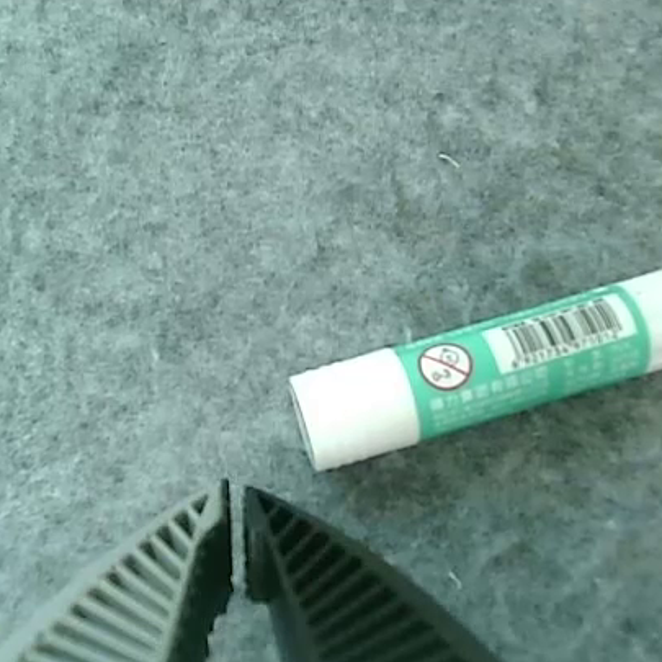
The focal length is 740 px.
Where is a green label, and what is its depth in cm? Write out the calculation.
Location: (491, 370)
Edges: (414, 392), (645, 323)
Size in the image = sqrt((645 - 414)^2 + (392 - 323)^2) = 241 px
True size ≈ 4.6 cm
Distance from the camera = focal length * true size / size in the image = 740 * 4.6 / 241 = 14.1 cm
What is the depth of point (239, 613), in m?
0.15
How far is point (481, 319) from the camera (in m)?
0.16
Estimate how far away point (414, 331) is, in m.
0.16
